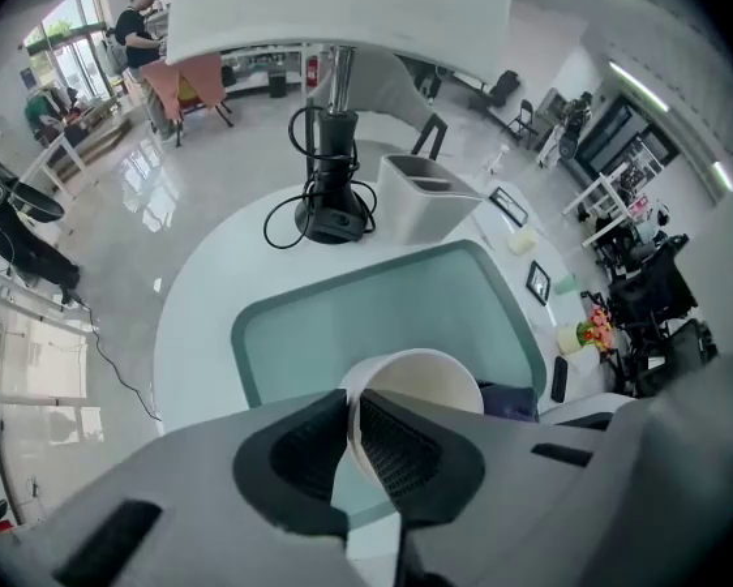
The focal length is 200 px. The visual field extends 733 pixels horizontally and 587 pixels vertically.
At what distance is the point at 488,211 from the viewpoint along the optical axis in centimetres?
73.1

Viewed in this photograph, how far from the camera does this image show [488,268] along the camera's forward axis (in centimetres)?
26.4

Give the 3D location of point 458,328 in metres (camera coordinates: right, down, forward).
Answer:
(0.110, 0.041, 0.225)

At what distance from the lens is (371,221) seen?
0.253 m

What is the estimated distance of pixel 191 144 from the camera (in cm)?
113.9

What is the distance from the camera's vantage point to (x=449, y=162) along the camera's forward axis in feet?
5.673

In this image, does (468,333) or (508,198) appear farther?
(508,198)

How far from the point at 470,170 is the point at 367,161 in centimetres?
171.3

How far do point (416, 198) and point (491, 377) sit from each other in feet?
0.725

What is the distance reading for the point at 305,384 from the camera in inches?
6.64

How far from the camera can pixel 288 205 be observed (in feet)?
0.804

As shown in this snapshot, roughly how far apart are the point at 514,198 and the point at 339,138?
3.553 ft

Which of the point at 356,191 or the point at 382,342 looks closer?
the point at 382,342

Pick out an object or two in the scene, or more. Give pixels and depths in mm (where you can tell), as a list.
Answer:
- teal panel [325, 315]: 199 mm
- mug [419, 377]
- white box [436, 195]: 179 mm

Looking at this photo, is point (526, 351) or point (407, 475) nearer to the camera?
point (407, 475)

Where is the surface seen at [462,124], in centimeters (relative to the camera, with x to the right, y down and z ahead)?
(150.1, -255.7, 232.7)

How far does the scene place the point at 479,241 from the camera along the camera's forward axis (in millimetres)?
275

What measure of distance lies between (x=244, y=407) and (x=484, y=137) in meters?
3.787
